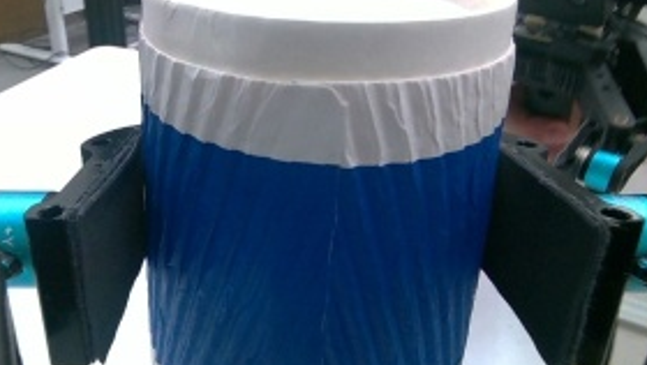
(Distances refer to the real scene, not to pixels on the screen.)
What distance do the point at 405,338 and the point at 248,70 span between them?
48 mm

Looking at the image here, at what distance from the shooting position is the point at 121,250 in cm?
8.2

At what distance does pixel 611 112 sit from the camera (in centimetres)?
22.6

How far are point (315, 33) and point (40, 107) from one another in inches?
20.68

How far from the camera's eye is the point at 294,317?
7.5 centimetres

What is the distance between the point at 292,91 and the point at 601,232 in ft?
0.155

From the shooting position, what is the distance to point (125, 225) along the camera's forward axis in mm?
83

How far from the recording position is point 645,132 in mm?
230

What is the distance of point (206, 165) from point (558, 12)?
24.1cm

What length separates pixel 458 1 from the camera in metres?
0.087

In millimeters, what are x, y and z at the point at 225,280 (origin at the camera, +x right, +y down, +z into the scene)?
(-15, 15, 75)

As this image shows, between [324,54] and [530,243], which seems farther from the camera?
[530,243]

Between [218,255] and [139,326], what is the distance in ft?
0.794

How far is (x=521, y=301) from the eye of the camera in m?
0.091

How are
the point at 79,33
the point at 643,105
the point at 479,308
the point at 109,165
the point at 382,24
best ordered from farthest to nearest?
1. the point at 79,33
2. the point at 479,308
3. the point at 643,105
4. the point at 109,165
5. the point at 382,24

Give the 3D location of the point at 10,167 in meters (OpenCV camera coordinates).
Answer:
(-0.267, -0.012, 0.397)

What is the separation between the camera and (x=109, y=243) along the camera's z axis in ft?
0.254

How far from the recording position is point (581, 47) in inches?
9.89

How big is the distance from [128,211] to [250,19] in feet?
0.139

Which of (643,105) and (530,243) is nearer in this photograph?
(530,243)

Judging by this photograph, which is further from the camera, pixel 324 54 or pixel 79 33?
pixel 79 33

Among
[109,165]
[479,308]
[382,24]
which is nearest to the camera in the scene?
[382,24]

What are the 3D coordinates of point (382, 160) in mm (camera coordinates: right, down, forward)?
(7, -3, 68)
